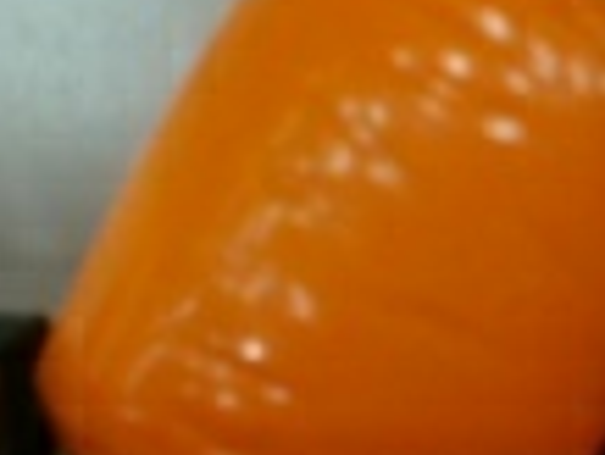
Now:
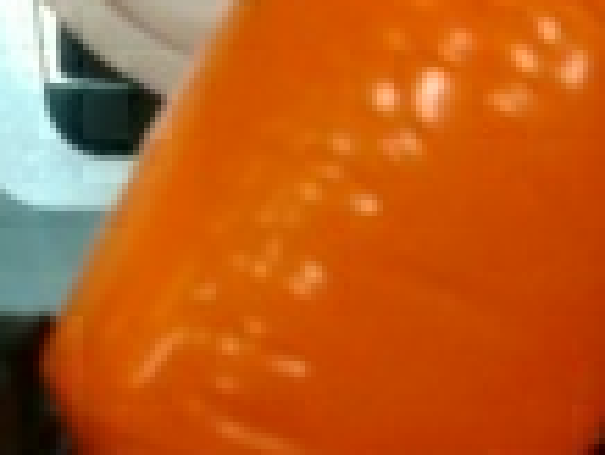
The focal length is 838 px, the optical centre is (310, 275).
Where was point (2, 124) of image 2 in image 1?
out of view
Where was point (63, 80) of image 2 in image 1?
out of view
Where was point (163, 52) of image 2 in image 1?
out of view
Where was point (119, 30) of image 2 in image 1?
out of view
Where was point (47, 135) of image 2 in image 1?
out of view
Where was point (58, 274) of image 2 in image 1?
out of view
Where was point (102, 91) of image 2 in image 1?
out of view
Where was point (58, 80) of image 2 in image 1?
out of view
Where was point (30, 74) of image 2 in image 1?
out of view
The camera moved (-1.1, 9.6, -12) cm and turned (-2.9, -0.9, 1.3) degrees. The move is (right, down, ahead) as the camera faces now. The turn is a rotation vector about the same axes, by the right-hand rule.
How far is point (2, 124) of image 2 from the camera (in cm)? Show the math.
In image 1: out of view, so can't triangulate
Depth ≈ 22.1 cm
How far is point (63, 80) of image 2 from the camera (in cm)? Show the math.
In image 1: out of view, so can't triangulate
Depth ≈ 21.9 cm
